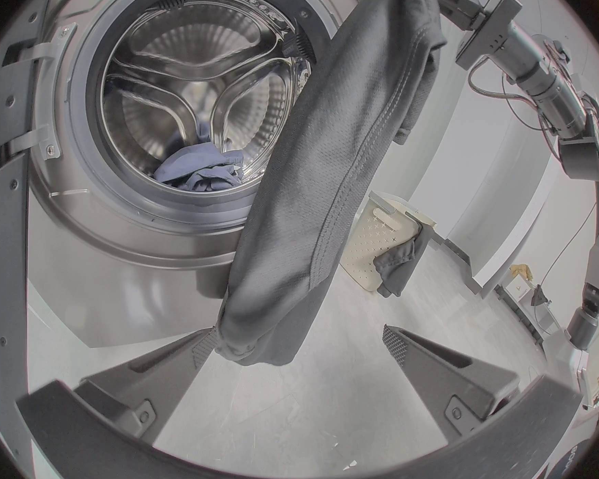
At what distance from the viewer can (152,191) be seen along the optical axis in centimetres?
19.2

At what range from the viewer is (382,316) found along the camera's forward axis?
546 millimetres

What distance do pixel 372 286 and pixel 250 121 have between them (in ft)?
2.211

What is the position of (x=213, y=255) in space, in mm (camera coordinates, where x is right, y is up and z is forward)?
(-134, -25, 258)

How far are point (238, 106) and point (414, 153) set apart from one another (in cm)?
171.7

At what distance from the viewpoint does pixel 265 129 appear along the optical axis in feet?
1.509

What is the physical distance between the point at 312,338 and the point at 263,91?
64.4 cm

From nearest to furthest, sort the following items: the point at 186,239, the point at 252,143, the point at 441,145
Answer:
the point at 186,239 → the point at 252,143 → the point at 441,145

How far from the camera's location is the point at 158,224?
17.8 centimetres

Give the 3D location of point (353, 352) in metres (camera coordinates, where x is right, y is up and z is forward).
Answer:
(0.136, -0.286, 0.392)

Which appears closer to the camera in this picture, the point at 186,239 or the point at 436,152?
the point at 186,239

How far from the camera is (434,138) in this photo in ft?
4.796

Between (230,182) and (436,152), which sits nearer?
(230,182)

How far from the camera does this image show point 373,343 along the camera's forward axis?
0.439 m

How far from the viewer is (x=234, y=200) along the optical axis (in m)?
0.268

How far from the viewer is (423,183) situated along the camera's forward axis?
1.861 meters

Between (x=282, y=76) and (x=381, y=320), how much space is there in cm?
79.1
